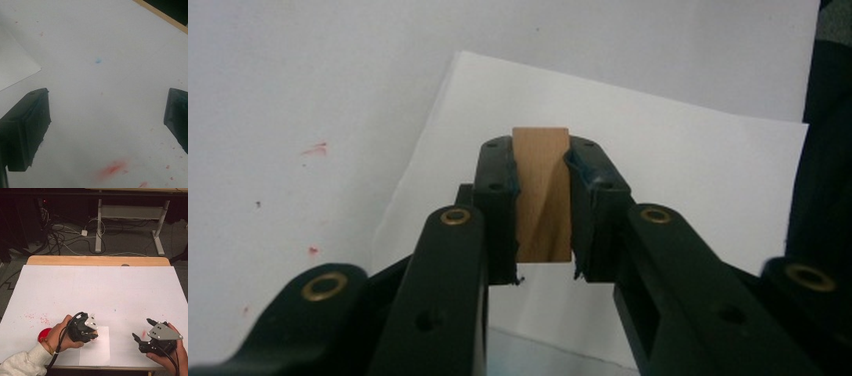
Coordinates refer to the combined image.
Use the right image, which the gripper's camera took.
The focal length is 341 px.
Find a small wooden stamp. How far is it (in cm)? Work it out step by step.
Location: (543, 194)
Endpoints: (540, 127), (543, 261)
Size in the image = √((543 - 540)² + (261 - 127)²) = 134 px
Real size ≈ 4.0 cm
Depth = focal length · real size / size in the image = 341 · 4.0 / 134 = 10.2 cm
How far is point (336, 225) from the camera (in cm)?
14.1
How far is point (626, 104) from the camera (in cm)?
14.6
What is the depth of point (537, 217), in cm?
10.0
